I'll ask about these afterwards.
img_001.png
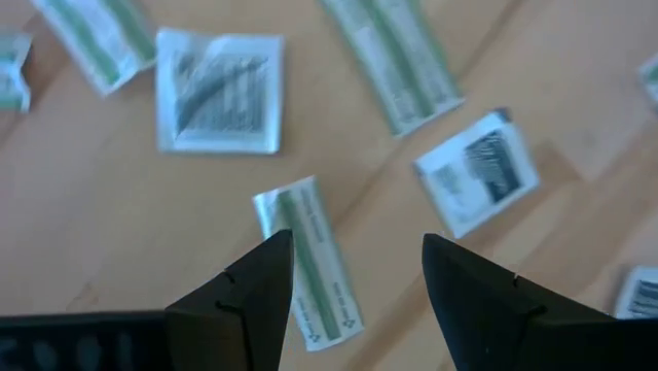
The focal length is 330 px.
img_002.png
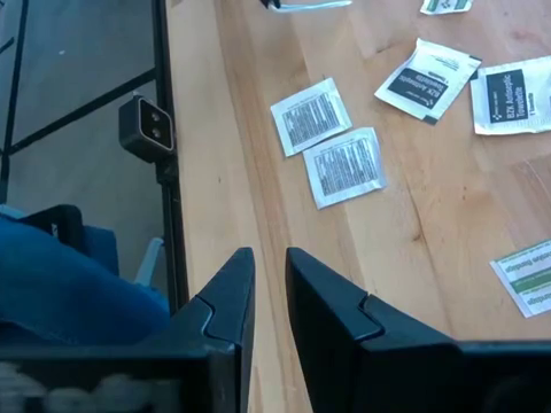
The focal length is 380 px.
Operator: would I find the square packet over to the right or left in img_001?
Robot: Right.
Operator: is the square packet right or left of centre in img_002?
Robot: Right.
